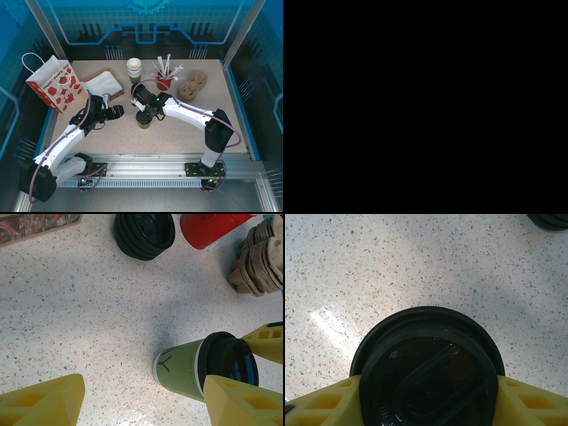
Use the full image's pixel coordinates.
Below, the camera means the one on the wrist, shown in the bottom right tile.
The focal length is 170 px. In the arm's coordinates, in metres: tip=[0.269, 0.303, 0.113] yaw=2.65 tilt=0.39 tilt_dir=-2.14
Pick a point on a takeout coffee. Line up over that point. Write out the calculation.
Takeout coffee: at (426, 346)
Where the gripper would land: (429, 386)
Offset right in the picture ≈ -0.002 m
Offset up in the picture ≈ 0.024 m
Picture right, in the arm's axes = (cos(yaw), sin(yaw)) = (cos(2.65), sin(2.65)) = (-0.882, 0.472)
Picture up, in the arm's axes = (-sin(yaw), cos(yaw)) = (-0.472, -0.882)
Move = offset right · picture right + offset up · picture up = -0.002 · (-0.882, 0.472) + 0.024 · (-0.472, -0.882) = (-0.010, -0.022) m
Goal = tip + move = (0.269, 0.303) + (-0.010, -0.022) = (0.259, 0.281) m
Length of the move = √((-0.010)² + (-0.022)²) = 0.024 m
Lined up before the move (within 0.02 m)? 0.024 ≥ 0.02, so no
